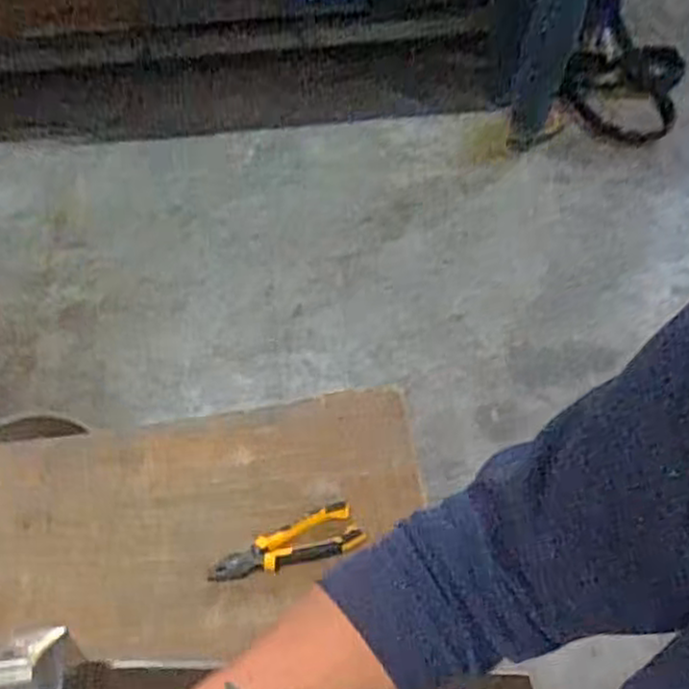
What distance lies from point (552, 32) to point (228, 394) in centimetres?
164.3

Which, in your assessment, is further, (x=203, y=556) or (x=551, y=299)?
(x=551, y=299)

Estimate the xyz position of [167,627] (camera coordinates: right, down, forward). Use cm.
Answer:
(-16.9, 26.7, 67.9)

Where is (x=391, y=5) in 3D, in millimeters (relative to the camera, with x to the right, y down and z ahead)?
(125, -954, 2636)

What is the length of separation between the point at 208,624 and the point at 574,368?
1453mm

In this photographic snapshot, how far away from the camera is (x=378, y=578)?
0.384 m

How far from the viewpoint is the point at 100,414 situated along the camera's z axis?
1.769m

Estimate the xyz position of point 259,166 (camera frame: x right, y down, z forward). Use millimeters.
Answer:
(-254, -476, 2406)

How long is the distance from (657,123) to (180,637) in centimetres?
239.9

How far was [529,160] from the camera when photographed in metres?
2.353

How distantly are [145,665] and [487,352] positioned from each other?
1557mm

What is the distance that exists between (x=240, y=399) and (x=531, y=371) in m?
0.705

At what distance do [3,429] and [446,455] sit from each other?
3.029 ft

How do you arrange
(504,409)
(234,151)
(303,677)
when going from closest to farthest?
(303,677) < (504,409) < (234,151)

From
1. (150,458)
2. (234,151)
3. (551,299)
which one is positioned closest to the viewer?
(150,458)

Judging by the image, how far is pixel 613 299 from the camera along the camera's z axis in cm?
207.8

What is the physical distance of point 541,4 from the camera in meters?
2.658

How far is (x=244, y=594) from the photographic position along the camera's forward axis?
70.6cm

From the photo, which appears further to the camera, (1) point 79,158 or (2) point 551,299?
(1) point 79,158

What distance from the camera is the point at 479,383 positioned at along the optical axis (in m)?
1.861

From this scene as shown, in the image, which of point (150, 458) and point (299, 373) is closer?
point (150, 458)

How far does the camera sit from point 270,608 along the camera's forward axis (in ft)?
2.284

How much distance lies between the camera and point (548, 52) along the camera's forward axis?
2.772 meters
